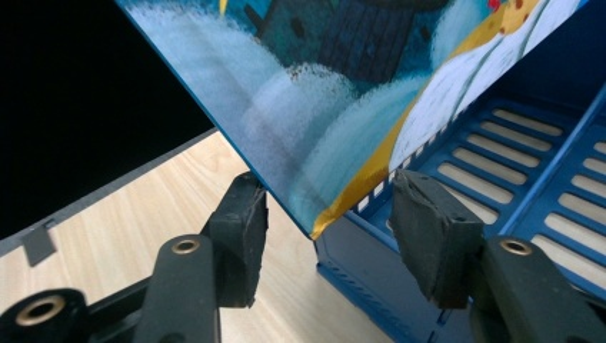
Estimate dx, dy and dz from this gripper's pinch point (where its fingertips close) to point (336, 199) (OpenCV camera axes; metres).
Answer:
(0.004, 0.004, 0.002)

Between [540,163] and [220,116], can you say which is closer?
[220,116]

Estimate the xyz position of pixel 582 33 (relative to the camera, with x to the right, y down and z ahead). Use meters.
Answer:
(0.220, -0.108, 0.243)

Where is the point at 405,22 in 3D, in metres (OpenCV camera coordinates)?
(0.036, -0.052, 0.107)

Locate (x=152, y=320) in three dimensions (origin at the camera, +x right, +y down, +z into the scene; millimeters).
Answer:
(-24, 24, 48)

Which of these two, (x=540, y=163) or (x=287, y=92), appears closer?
(x=287, y=92)

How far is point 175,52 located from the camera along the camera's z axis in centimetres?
7.9

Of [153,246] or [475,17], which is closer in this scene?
[475,17]

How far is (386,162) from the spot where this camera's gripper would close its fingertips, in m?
0.03

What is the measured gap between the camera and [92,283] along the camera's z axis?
0.25 metres

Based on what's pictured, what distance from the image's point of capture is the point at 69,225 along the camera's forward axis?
29.8 cm

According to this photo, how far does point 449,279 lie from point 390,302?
104 mm

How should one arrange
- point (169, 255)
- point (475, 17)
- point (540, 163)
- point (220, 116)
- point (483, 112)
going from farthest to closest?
1. point (483, 112)
2. point (540, 163)
3. point (475, 17)
4. point (220, 116)
5. point (169, 255)

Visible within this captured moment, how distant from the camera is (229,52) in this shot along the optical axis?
0.09m

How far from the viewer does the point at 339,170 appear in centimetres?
11.2

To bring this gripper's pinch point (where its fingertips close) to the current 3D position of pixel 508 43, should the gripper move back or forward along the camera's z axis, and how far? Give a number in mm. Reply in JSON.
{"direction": "forward", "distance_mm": 27}

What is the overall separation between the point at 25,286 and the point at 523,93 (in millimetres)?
483

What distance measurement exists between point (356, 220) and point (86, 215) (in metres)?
0.29

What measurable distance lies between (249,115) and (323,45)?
0.03 meters

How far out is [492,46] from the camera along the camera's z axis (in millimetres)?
135

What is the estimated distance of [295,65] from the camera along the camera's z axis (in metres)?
0.09

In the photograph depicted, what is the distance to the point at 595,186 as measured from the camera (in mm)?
231

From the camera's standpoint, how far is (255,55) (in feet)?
0.29

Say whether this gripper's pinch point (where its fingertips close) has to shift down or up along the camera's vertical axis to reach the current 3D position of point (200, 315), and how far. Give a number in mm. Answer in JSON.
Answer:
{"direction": "down", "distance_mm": 17}

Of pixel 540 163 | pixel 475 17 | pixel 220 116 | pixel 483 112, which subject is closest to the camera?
pixel 220 116

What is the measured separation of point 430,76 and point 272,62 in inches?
2.62

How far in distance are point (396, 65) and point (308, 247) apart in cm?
16.3
